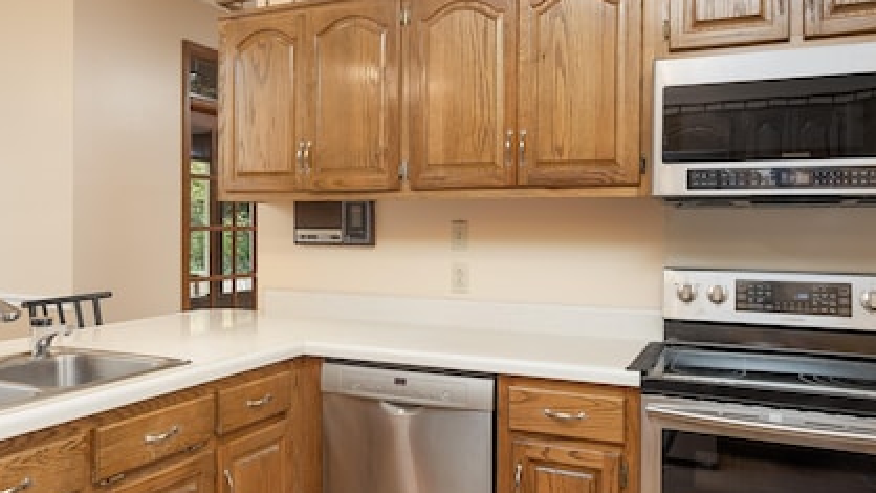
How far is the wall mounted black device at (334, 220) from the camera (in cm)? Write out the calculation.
Endpoints: (293, 221), (375, 221)
Real size ≈ 35.0 cm
Size in pixels = 375 − 293 = 82 px
Focal length ≈ 720 px
Distance from the camera = focal length × real size / size in pixels = 720 × 35.0 / 82 = 307.3 cm
